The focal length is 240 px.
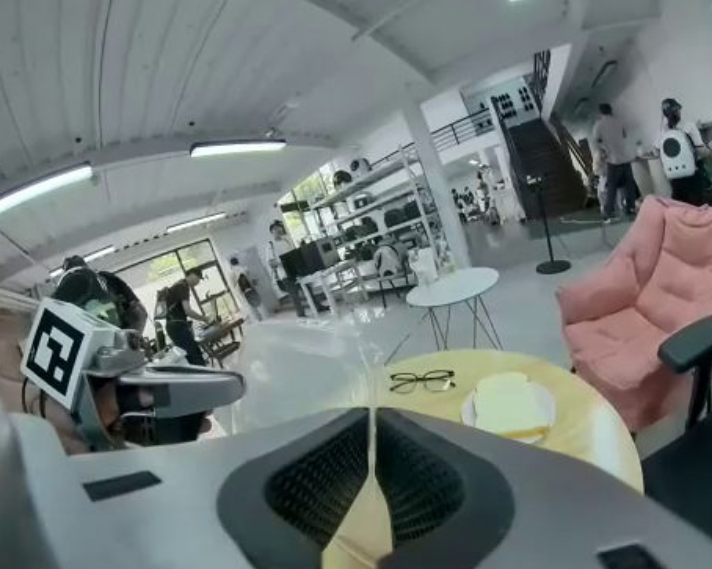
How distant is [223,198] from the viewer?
4222mm

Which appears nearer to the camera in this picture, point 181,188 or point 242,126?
point 242,126

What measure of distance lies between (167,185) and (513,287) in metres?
4.96

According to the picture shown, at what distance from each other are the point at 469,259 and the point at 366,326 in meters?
1.82

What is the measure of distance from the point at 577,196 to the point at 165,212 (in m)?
7.59

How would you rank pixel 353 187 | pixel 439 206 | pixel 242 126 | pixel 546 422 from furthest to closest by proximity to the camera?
pixel 353 187 → pixel 439 206 → pixel 242 126 → pixel 546 422

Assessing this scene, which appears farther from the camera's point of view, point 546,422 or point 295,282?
point 295,282

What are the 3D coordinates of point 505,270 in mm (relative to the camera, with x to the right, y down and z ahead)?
(1984, -199, 2810)

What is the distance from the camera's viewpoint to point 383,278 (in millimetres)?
3106

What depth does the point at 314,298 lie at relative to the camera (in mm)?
4210

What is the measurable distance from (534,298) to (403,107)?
9.946ft

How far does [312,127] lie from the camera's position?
328.4cm

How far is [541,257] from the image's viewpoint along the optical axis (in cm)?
260.9

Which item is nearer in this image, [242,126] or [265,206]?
[242,126]

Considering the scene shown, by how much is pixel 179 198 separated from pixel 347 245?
319.6cm

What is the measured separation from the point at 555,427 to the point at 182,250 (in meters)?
6.45

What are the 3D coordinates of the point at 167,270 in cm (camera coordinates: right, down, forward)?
(-438.3, -34.8, 477.7)

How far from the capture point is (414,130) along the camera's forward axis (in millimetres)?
2967

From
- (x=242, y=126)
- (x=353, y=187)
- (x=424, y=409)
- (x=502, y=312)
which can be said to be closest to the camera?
(x=424, y=409)

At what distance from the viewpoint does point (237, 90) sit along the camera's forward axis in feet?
6.20

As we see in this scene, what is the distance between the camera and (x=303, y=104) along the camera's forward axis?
101.91 inches

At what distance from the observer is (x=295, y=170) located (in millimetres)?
4546

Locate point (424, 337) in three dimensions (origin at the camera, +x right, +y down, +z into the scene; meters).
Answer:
(0.632, 0.496, 2.114)
